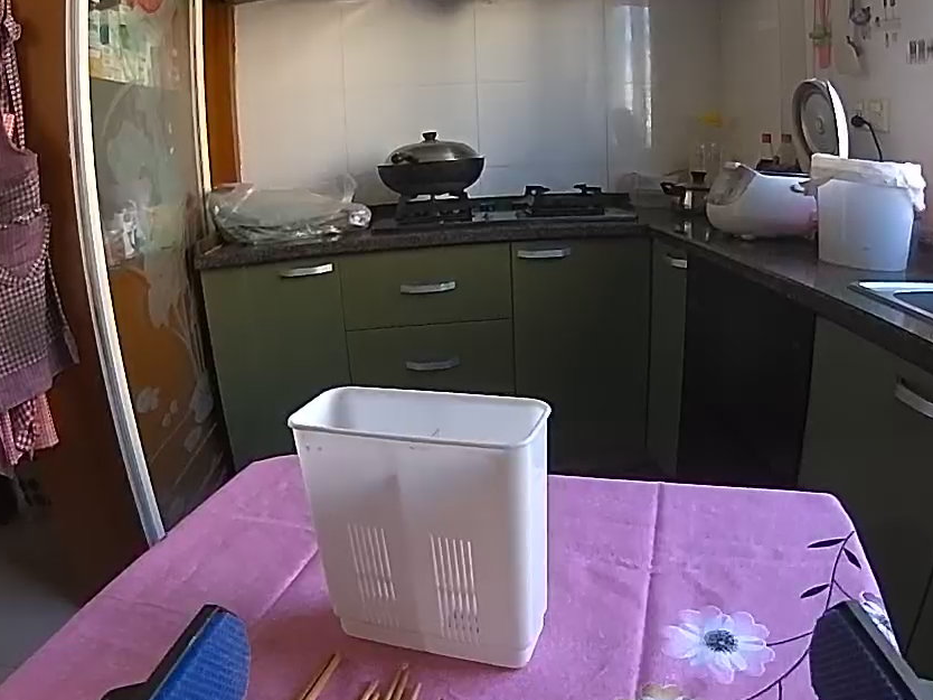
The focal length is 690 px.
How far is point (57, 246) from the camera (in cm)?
114.4
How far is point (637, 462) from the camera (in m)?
2.12
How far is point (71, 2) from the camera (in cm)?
93.2
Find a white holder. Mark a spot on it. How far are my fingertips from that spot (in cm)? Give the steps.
Where the fingertips would meet: pixel (525, 615), depth: about 12.9 cm
White holder: pixel (426, 519), depth: about 37.3 cm
Ahead = object depth - fingertip depth = 37.3 - 12.9 = 24.4 cm
Right of the fingertips: about -5.2 cm
Down from the fingertips: about 1.5 cm
Distance = sqrt(ahead^2 + right^2 + down^2) = sqrt(24.4^2 + (-5.2)^2 + 1.5^2) = 25.0 cm
